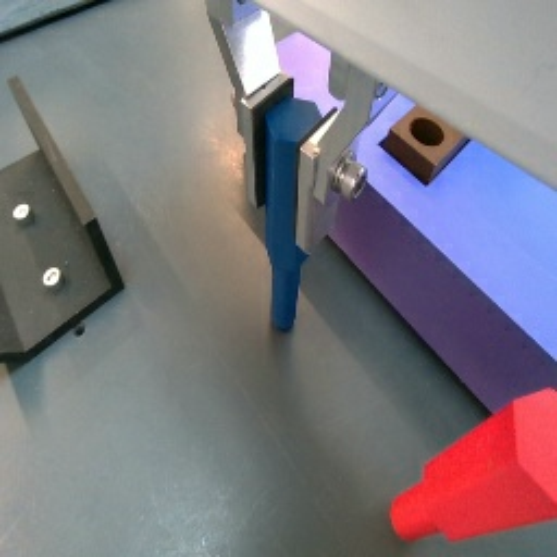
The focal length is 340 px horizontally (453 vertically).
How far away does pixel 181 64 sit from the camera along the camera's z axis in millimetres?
317

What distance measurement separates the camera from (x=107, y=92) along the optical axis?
0.294 metres

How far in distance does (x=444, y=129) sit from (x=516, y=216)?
0.051 m

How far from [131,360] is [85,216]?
0.206 feet

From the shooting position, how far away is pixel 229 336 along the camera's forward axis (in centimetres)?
19.8

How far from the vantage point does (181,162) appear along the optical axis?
259 mm

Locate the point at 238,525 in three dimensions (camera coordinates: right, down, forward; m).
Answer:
(-0.016, 0.086, 0.156)

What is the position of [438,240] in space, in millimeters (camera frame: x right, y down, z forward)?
(81, -14, 165)

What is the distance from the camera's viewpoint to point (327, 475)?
167 millimetres

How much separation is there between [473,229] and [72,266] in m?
0.227

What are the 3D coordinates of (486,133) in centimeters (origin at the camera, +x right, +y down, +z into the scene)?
(4.0, -2.0, 6.2)

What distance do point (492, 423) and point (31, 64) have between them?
0.395 meters

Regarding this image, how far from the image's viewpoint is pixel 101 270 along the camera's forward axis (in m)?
0.207

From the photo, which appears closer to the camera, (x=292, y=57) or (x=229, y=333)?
(x=229, y=333)

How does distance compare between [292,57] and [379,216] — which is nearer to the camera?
[379,216]

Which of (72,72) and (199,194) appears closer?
(199,194)

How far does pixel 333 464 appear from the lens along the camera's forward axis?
16.9 cm

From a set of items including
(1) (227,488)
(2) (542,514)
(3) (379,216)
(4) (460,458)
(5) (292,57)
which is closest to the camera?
(2) (542,514)

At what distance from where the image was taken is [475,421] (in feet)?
0.595

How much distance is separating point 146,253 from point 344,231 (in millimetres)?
128

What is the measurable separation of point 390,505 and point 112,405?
146 mm

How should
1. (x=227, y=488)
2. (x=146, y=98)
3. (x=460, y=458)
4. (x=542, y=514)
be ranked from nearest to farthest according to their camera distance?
(x=542, y=514)
(x=460, y=458)
(x=227, y=488)
(x=146, y=98)

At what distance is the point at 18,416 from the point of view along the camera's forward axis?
173 millimetres
